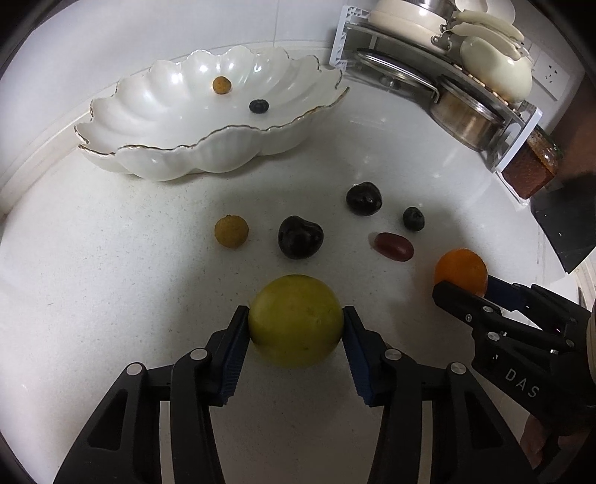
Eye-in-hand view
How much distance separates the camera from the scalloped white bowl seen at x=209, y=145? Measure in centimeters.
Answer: About 11.7 cm from the camera.
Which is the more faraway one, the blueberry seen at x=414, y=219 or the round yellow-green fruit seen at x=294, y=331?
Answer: the blueberry
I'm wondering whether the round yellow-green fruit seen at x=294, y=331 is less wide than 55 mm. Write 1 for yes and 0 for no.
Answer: 1
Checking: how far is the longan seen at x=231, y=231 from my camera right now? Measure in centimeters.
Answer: Roughly 14.4 cm.
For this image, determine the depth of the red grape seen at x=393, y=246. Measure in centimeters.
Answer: Looks like 15.8 cm.
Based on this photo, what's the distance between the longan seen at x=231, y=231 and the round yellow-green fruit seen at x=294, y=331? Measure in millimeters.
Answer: The distance is about 81 mm.
